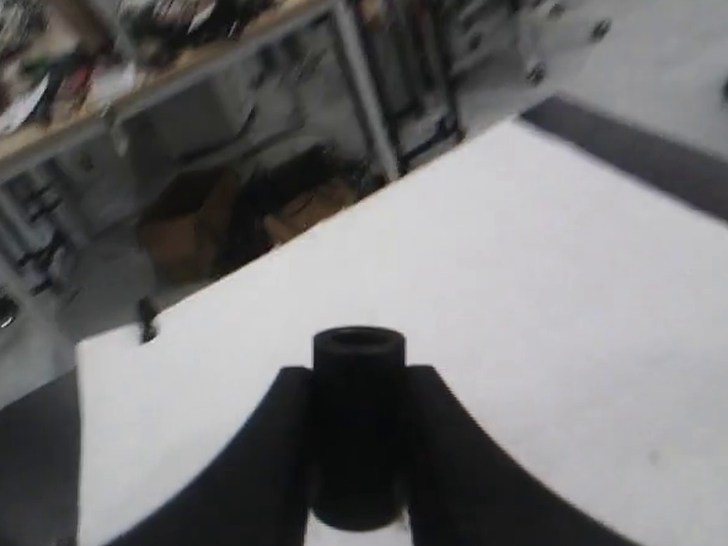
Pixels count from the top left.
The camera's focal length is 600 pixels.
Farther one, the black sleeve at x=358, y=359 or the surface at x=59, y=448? The surface at x=59, y=448 is the more distant one.
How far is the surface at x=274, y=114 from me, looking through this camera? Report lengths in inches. Looks like 122.9 in.
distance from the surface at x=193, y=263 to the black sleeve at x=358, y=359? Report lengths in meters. Best guess: 2.172 m.
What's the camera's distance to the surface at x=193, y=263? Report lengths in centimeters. Close to 218.6 cm.
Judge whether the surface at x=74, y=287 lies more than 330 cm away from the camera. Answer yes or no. No.
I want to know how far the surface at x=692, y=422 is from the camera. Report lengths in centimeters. Depth: 40.5 cm.
